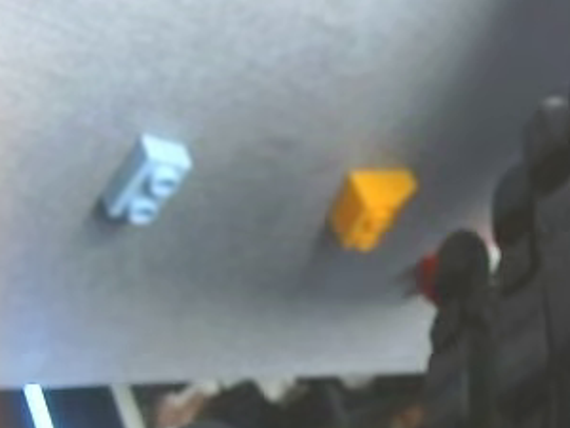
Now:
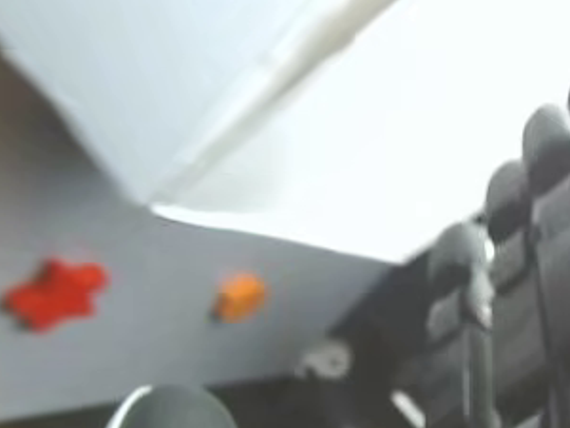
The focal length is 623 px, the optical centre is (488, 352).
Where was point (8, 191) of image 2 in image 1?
[487, 159]
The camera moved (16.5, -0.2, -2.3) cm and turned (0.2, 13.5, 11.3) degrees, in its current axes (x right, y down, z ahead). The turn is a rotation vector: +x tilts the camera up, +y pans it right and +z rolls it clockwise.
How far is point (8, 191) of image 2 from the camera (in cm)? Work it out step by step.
Same point in image 1: (487, 159)
Lens distortion: small
With the camera's turn undone = (487, 159) rotated by (-0.2, -13.5, -11.3) degrees = (299, 173)
Parallax in x = 299 − 8 = 291 px
Pixels from centre = 299 − 488 = -189 px
Depth = (focal length × move right − pixels from centre × move ahead) / parallax = (623 × 16.5 − (-189) × (-2.3)) / 291 = (10279.5 − 434.7) / 291 = 9844.8 / 291 = 33.8 cm
